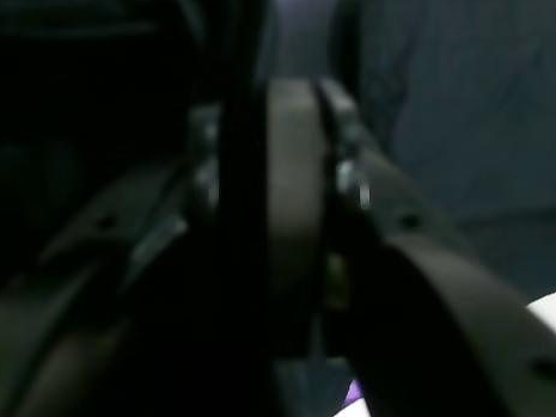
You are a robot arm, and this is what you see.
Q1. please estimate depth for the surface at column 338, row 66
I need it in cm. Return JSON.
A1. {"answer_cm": 22.8}

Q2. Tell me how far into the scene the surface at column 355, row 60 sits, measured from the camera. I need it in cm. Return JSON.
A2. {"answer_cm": 22.8}

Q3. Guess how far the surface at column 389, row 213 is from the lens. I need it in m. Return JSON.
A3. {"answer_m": 0.088}

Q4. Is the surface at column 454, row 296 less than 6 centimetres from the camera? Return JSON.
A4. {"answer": false}

